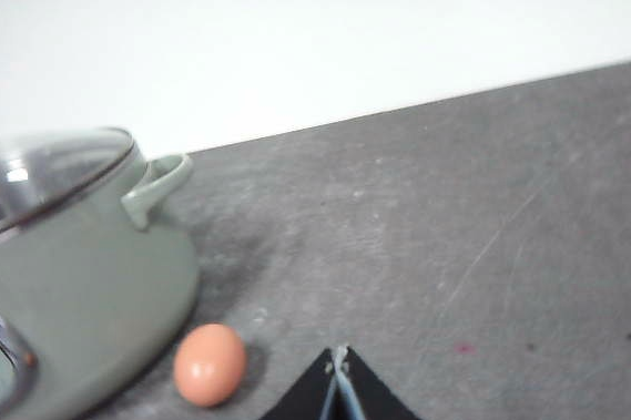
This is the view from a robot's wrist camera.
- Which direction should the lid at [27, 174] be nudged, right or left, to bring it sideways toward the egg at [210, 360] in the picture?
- right
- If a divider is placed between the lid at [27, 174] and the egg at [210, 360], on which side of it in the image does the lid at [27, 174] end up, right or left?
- left
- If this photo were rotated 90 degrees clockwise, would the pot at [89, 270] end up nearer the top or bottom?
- top
